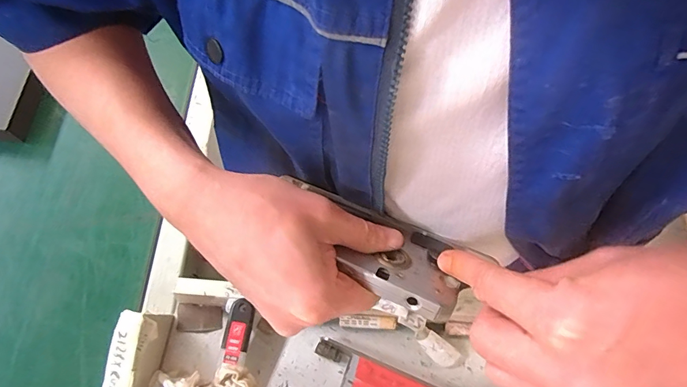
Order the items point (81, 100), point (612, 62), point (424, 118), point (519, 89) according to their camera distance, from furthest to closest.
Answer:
1. point (81, 100)
2. point (424, 118)
3. point (519, 89)
4. point (612, 62)

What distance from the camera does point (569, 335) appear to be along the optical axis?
0.17m

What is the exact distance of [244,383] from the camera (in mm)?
336

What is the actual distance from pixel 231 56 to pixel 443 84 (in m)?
0.11

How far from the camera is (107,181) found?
0.64 meters

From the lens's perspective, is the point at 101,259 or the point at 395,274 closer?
the point at 395,274

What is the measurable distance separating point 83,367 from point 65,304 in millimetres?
99

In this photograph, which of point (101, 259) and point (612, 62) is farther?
point (101, 259)

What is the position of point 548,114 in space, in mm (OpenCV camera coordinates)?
(91, -35, 186)

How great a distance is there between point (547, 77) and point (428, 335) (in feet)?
1.01

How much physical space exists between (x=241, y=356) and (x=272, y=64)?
0.957ft

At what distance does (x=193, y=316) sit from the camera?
423 millimetres

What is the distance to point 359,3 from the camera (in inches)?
6.59

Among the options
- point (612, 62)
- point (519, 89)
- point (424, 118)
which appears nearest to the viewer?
point (612, 62)

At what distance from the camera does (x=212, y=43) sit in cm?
21.2

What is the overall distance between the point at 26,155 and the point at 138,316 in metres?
0.52

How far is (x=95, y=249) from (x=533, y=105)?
2.121 feet

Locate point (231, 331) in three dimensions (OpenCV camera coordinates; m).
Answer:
(-0.112, 0.136, 0.389)

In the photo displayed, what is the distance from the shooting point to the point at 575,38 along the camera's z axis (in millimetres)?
164

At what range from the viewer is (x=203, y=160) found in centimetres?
21.9

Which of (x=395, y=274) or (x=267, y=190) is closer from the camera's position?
(x=267, y=190)

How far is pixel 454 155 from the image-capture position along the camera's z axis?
237 mm

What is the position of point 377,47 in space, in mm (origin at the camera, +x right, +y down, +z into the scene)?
(15, -65, 179)
